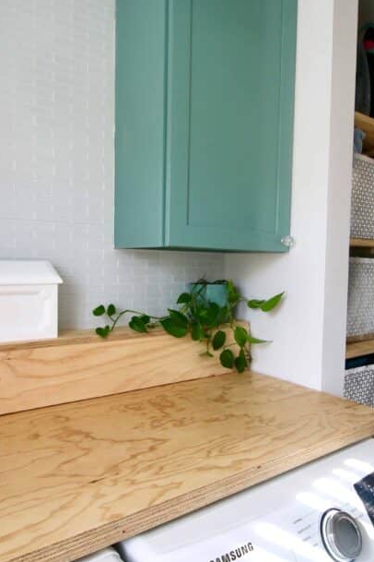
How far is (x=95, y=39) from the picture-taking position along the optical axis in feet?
4.52

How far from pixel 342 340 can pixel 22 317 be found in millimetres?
961

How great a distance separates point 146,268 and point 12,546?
1.02 m

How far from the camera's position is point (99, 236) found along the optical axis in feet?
4.64

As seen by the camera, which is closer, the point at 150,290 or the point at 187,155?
the point at 187,155

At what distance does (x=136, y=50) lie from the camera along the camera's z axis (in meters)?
1.26

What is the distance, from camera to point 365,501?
86 centimetres

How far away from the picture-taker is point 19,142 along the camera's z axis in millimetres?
1276

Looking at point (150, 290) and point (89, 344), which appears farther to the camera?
point (150, 290)

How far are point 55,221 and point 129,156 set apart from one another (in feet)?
0.99

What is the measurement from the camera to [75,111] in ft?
4.45

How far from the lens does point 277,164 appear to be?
4.33 ft

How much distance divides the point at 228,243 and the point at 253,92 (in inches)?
18.2

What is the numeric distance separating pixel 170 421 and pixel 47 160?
0.85 m

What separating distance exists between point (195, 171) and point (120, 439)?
0.71 meters

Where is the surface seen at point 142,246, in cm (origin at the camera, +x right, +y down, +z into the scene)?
(-12, -10, 122)

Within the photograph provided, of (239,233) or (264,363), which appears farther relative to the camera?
(264,363)

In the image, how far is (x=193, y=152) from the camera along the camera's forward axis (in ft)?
3.79

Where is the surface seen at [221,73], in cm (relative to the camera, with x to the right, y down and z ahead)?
(10, -58, 119)

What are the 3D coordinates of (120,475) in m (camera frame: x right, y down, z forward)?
(-0.12, 0.36, 0.77)

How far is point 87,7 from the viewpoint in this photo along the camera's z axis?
4.47 feet
